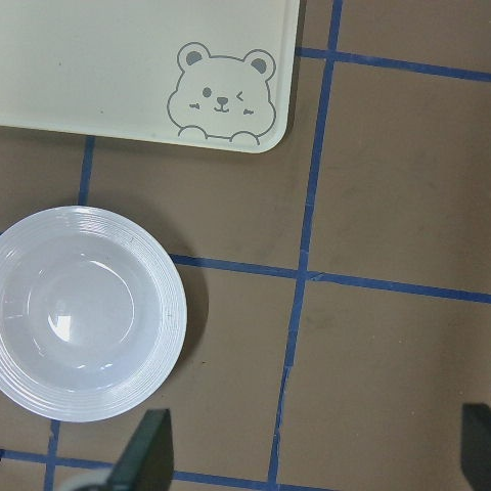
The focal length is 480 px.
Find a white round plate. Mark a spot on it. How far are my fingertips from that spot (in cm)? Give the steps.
Where the fingertips would meet: pixel (313, 416), depth: about 16.0 cm
White round plate: pixel (77, 316), depth: about 50.9 cm
Ahead = object depth - fingertip depth = 50.9 - 16.0 = 34.9 cm
Right of the fingertips: about -22.7 cm
Down from the fingertips: about 1.8 cm
Straight-line distance = sqrt(ahead^2 + right^2 + down^2) = sqrt(34.9^2 + (-22.7)^2 + 1.8^2) = 41.7 cm
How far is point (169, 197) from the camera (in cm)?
51.2
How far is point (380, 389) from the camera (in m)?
0.521
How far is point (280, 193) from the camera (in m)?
0.513
